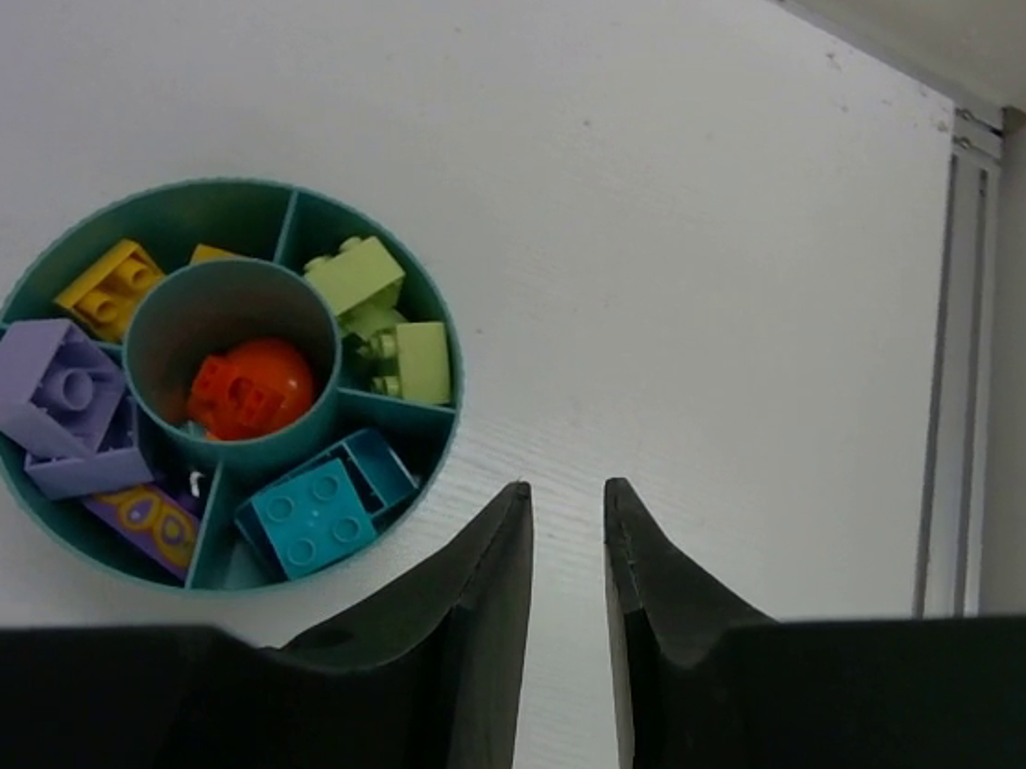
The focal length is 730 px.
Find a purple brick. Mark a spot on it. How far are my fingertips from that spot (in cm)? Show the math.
Where the fingertips would meet: at (568, 496), depth ≈ 14.9 cm
Purple brick: at (63, 388), depth ≈ 22.2 cm
Ahead = object depth - fingertip depth = 22.2 - 14.9 = 7.3 cm
Right of the fingertips ≈ -15.8 cm
Down from the fingertips ≈ -2.3 cm
Straight-line distance = √(ahead² + right² + down²) = √(7.3² + (-15.8)² + (-2.3)²) = 17.6 cm
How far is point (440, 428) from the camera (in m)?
0.278
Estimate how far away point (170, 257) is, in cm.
28.4
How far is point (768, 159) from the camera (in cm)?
47.7
